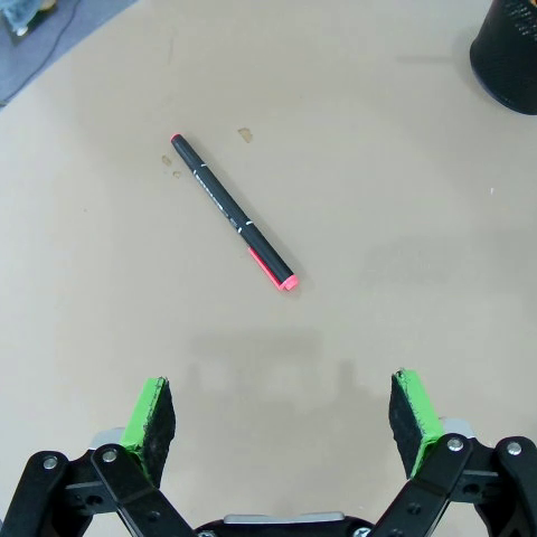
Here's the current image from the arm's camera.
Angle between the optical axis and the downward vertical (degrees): 11
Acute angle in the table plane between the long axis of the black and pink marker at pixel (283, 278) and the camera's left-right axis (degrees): 52
